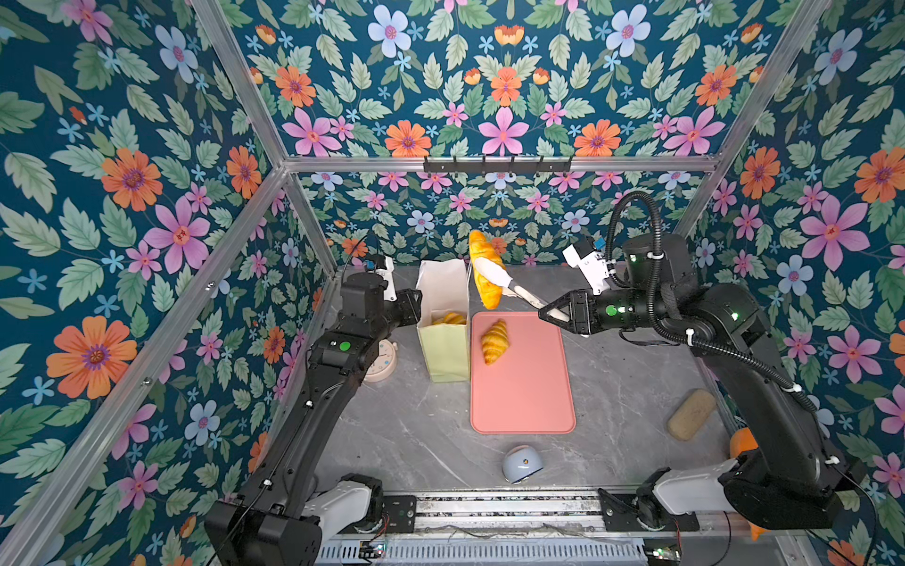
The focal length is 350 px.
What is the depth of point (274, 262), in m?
0.957
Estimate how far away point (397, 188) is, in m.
1.027
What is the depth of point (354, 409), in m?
0.917
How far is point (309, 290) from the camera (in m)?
1.149
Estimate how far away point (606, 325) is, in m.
0.505
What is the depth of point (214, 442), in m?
0.749
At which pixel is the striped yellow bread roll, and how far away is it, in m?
(451, 318), 0.952 m
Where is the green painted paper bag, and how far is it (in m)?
(443, 324), 0.761 m
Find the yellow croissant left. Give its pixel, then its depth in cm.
(495, 340), 98.5 cm
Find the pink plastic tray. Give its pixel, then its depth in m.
(520, 384), 0.966 m
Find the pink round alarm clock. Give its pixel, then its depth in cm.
(382, 369), 95.1 cm
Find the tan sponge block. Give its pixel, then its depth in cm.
(685, 421), 85.6 cm
